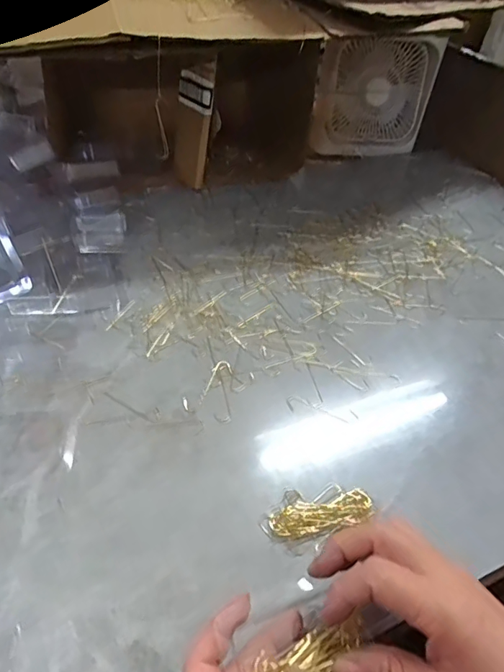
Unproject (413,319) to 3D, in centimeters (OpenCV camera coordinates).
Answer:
(17.9, -1.8, 51.8)

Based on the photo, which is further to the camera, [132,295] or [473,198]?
[473,198]

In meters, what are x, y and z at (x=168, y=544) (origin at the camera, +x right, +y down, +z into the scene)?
(-0.056, 0.141, 0.317)

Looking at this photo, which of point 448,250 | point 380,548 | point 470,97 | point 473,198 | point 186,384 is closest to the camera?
point 380,548

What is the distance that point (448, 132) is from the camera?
3.062ft

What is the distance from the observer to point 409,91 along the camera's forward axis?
2.729 feet

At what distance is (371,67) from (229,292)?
1.772 feet

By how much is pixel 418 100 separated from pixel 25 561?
89.8 centimetres

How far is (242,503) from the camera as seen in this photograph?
0.346m

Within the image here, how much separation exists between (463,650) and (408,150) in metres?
0.854

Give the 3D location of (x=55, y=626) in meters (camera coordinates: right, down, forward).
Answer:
(-0.118, 0.174, 0.280)

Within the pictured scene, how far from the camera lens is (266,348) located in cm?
46.1

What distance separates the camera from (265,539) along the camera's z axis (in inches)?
12.85

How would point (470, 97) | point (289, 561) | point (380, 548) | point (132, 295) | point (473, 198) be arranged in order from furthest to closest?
point (470, 97), point (473, 198), point (132, 295), point (289, 561), point (380, 548)

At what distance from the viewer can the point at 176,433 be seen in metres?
0.383

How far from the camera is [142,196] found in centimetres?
64.8

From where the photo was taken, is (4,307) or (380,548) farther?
(4,307)

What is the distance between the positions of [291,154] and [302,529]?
0.574 meters

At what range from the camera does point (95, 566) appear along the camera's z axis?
30.5 centimetres

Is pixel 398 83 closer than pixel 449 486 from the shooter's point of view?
No

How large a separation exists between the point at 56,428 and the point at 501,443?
1.236 ft

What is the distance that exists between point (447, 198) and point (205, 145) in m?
0.401

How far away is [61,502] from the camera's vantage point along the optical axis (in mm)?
334
